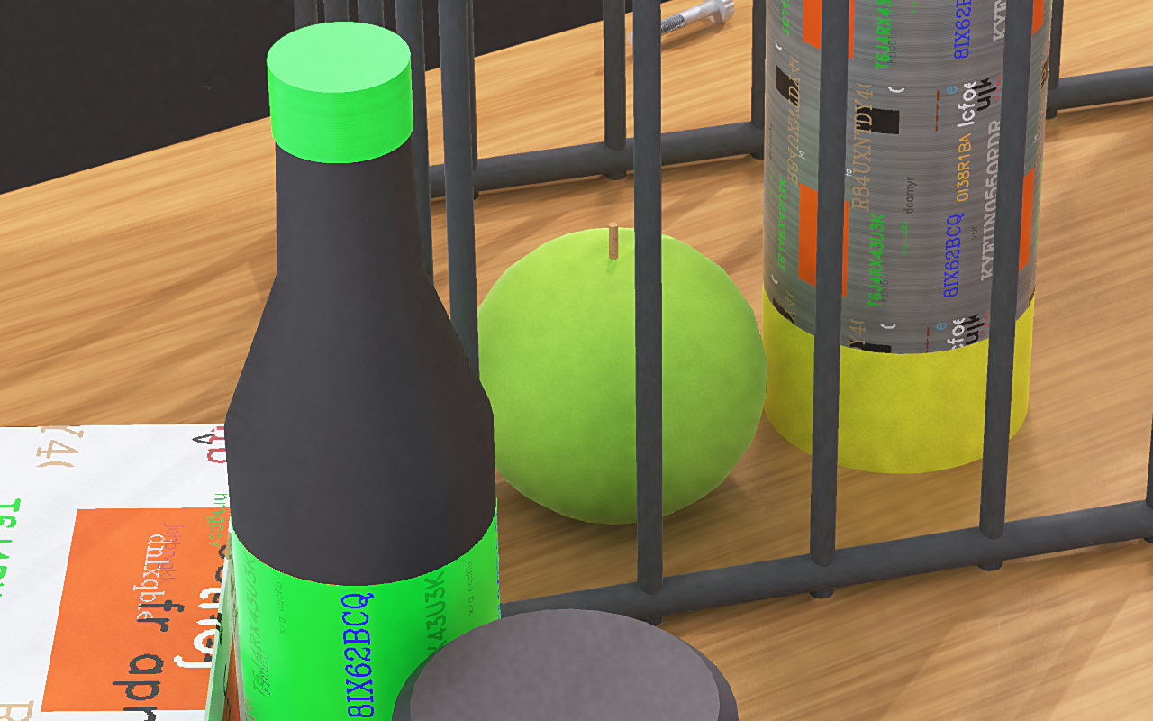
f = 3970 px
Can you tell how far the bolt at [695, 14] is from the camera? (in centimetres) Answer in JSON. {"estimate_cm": 130.5}
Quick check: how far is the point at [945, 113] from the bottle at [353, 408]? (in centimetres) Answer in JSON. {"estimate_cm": 24.5}
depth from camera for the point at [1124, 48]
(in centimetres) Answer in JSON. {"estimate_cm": 129.7}
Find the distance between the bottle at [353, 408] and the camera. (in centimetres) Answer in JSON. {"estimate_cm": 85.3}
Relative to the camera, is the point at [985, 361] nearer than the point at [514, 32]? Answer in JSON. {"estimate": true}
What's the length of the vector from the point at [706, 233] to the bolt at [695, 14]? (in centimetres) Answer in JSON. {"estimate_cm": 12.4}
